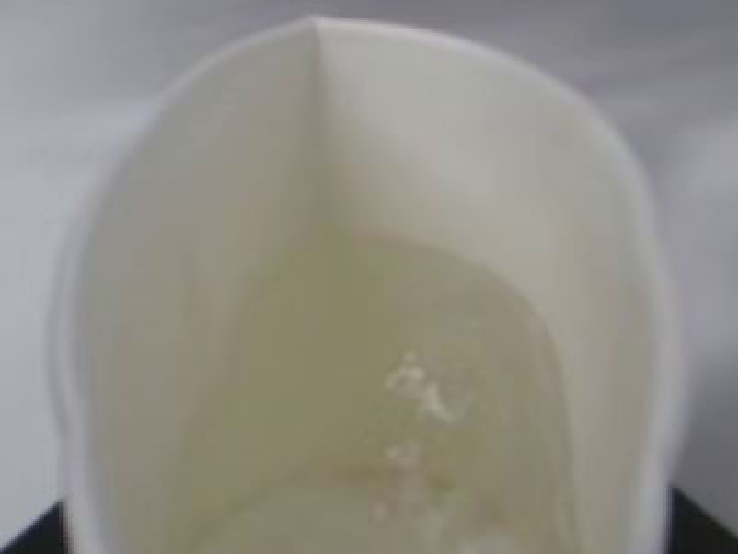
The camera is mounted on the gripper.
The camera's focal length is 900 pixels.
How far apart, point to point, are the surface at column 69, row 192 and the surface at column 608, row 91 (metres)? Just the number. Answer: 0.168
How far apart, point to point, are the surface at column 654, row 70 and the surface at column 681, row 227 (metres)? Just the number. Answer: 0.063
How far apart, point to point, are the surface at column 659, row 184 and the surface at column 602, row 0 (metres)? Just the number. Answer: 0.084
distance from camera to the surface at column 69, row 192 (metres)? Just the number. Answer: 0.281
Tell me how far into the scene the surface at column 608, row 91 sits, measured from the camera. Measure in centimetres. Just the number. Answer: 27.4
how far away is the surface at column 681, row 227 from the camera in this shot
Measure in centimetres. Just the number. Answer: 23.8
